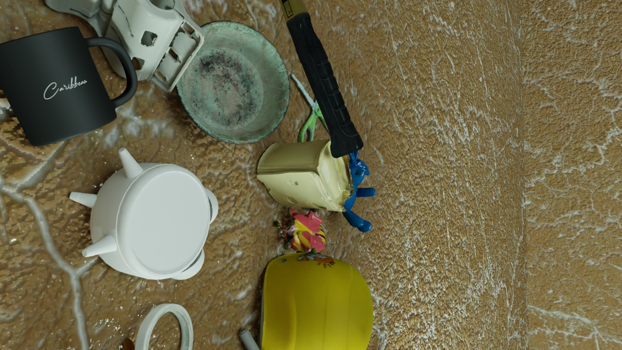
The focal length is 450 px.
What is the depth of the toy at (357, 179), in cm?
84.2
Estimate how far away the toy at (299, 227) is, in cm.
73.1
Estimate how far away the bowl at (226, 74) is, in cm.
58.0
